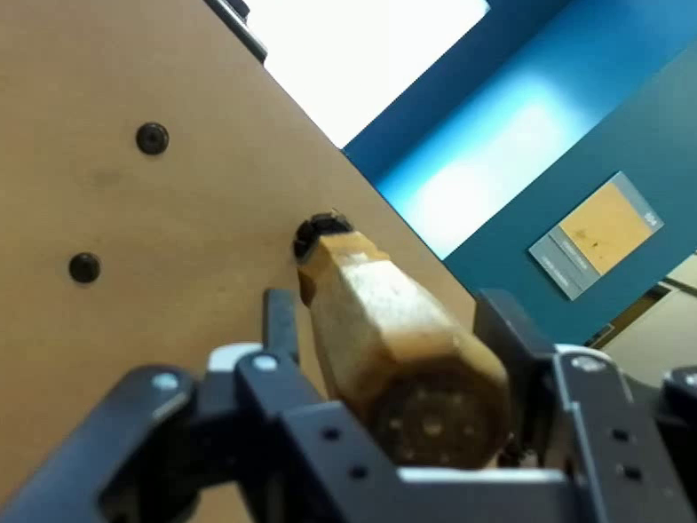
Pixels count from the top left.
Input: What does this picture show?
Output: A dark robot gripper is around a worn, faceted wooden object against a tan board, with a blue wall and a sign in the background.
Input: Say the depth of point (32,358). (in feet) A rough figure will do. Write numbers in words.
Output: one foot
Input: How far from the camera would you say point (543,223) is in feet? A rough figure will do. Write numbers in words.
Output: eight feet
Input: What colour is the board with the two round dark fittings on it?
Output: Tan or light brown
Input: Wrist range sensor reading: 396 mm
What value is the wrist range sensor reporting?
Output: 396 mm
